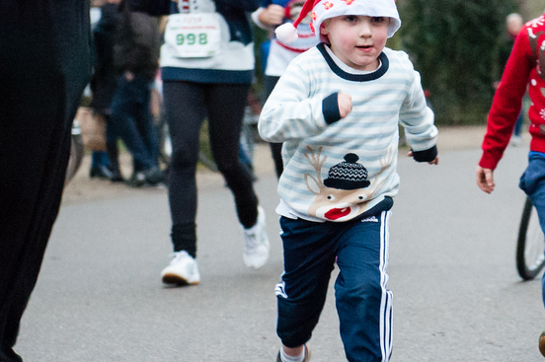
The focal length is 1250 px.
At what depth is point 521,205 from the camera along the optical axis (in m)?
10.5

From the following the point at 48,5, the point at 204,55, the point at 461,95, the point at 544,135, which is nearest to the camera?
the point at 48,5

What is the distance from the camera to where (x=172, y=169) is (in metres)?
6.39

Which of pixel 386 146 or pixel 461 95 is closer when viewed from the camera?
pixel 386 146

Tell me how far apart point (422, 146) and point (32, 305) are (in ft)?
9.05

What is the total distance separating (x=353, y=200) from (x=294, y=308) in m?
0.38

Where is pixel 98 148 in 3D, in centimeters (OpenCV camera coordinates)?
(-181, -34, 1290)

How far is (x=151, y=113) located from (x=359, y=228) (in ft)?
30.6

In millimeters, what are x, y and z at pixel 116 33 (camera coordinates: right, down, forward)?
(-1606, -1519, 12720)

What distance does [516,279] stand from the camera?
21.8 feet

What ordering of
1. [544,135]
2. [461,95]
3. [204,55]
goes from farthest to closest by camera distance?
[461,95]
[204,55]
[544,135]

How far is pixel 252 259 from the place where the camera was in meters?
6.83

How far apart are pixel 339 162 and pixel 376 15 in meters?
0.45

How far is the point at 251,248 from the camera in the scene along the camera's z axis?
22.4 ft

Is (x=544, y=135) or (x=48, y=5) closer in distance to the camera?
(x=48, y=5)

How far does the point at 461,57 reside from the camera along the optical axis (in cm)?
2701

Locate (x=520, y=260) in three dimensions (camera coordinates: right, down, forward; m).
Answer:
(1.29, 0.41, 6.50)

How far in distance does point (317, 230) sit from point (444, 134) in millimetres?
20524

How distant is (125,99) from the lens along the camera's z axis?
12.6 m

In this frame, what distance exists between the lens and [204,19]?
21.1 feet

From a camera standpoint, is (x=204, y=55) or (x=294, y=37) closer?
(x=294, y=37)

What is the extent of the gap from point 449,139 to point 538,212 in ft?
58.2

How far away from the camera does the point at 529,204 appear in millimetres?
6431
